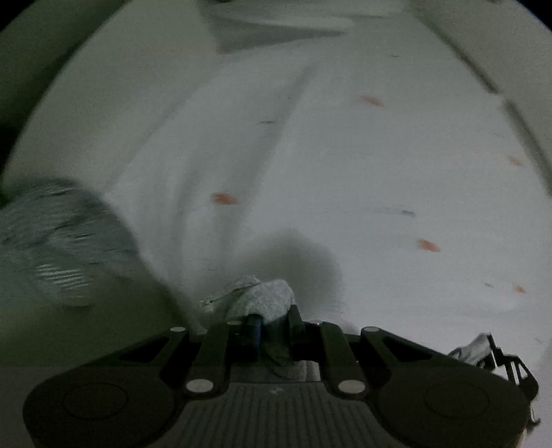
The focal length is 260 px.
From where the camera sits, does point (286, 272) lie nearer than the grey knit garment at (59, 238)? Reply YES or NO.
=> NO
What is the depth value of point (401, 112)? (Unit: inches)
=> Around 28 in.
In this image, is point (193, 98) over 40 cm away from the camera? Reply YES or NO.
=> YES
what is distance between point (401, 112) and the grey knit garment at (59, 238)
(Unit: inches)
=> It's about 42 in.
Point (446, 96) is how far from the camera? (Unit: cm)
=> That's 68 cm.
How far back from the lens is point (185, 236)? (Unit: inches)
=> Its depth is about 29 in.
